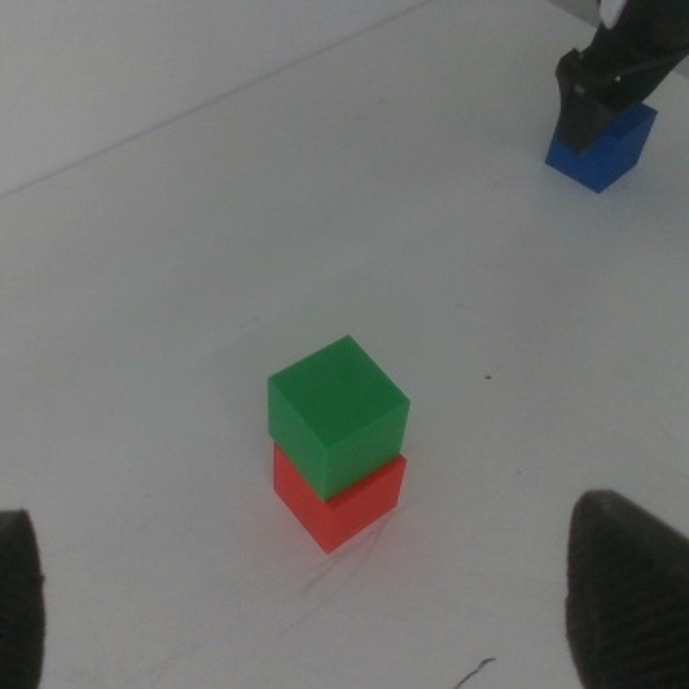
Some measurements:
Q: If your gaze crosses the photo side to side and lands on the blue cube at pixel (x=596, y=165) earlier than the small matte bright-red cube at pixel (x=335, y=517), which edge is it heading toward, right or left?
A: left
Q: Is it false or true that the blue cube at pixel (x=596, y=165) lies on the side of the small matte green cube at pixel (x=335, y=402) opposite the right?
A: false
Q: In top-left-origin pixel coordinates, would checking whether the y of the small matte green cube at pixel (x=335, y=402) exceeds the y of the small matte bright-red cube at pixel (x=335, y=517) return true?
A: no
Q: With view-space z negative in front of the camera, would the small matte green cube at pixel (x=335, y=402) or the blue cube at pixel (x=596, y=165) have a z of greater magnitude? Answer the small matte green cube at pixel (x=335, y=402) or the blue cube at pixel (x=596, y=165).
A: the blue cube
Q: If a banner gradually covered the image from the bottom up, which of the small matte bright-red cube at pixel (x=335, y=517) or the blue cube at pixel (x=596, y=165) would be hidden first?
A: the small matte bright-red cube
